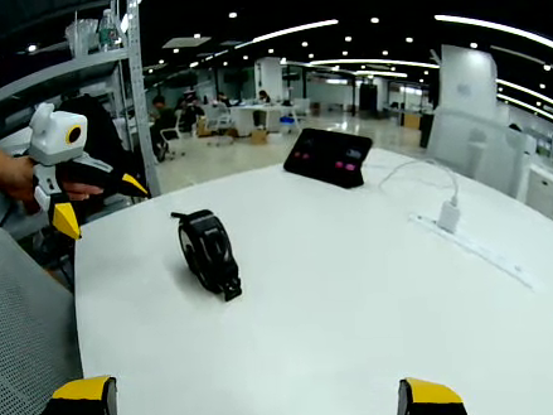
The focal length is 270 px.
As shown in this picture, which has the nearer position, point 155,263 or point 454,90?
point 155,263

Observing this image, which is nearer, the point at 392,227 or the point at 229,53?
the point at 392,227

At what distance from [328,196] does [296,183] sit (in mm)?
103

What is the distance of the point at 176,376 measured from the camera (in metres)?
0.195

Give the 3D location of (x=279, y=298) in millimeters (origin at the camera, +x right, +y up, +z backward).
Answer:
(4, -104, -295)

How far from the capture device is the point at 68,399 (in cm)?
5.8

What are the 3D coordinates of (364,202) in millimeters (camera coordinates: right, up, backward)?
(187, 14, -547)

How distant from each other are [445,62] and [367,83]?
2.011 metres

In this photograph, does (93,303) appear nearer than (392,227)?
Yes

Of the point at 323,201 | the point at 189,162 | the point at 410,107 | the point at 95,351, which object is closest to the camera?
the point at 95,351

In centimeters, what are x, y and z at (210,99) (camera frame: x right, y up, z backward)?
(-134.9, 237.5, -530.4)

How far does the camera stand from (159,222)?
0.485 m

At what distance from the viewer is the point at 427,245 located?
0.398 m

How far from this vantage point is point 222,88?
541.0 centimetres

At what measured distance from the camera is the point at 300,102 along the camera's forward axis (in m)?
5.249

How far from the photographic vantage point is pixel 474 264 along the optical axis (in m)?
0.349

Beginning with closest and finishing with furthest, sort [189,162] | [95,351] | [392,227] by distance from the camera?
[95,351] → [392,227] → [189,162]

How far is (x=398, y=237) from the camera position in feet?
1.371

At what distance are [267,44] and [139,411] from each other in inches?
249.41

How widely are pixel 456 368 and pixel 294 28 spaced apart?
5.656 meters

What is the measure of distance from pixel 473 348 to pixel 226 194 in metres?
0.540

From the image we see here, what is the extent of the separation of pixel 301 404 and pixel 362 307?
13.7 centimetres

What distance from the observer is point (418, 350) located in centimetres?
21.9
